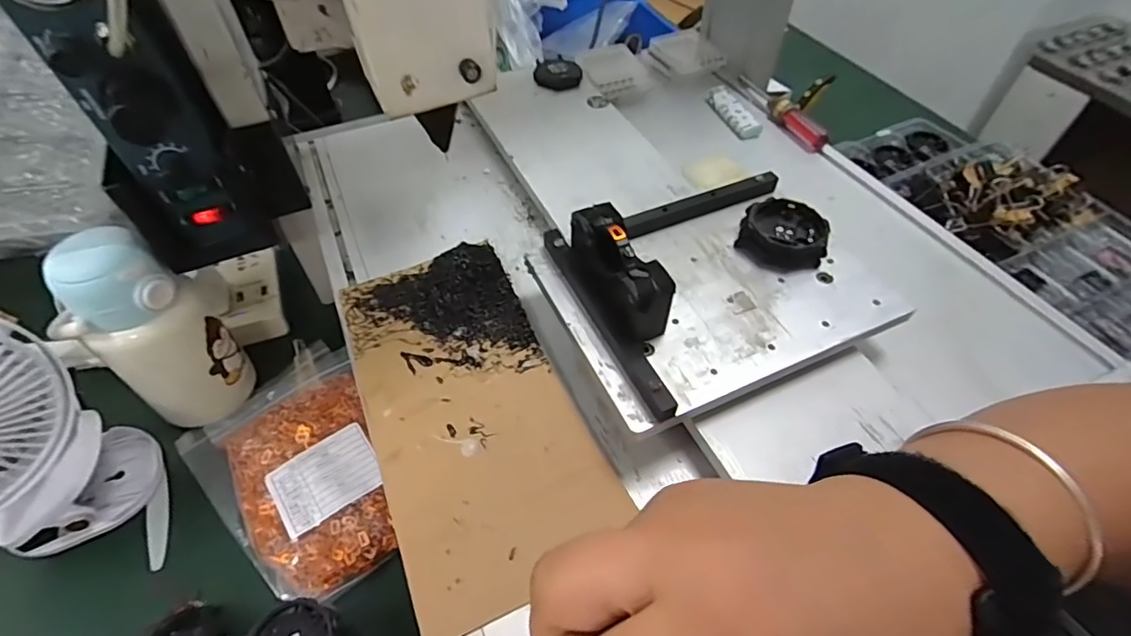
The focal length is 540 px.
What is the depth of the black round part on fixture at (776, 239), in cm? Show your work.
Edge pixels: (737, 234), (829, 234)
Actual size ≈ 6.1 cm
Apparent size = 829 − 737 = 92 px
Distance = focal length × actual size ÷ apparent size = 540 × 6.1 ÷ 92 = 35.8 cm
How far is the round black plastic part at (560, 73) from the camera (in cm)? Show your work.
Edge pixels: (533, 73), (582, 73)
Actual size ≈ 4.9 cm
Apparent size = 582 − 533 = 49 px
Distance = focal length × actual size ÷ apparent size = 540 × 4.9 ÷ 49 = 54.0 cm
